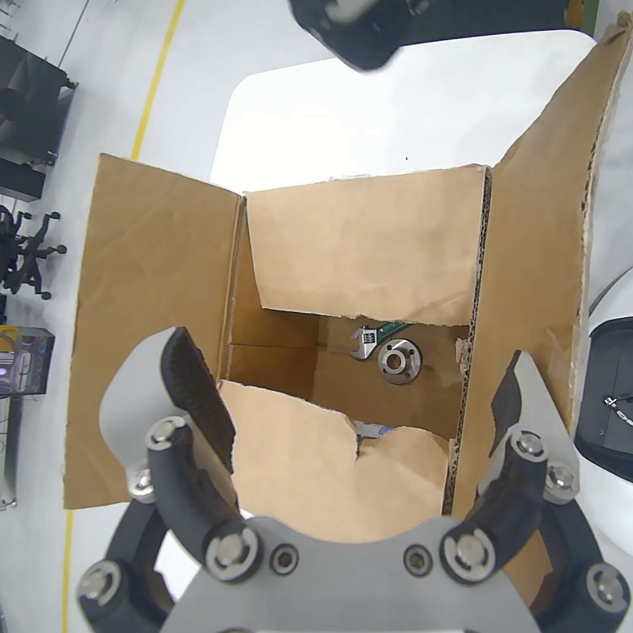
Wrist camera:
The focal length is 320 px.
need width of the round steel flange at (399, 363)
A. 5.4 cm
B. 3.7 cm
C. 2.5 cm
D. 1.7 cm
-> A
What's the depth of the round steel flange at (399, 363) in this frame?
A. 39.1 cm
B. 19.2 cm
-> A
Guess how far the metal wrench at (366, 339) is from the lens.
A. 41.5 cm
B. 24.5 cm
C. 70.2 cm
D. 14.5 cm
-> A
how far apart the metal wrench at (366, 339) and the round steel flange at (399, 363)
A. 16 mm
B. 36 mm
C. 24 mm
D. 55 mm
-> D
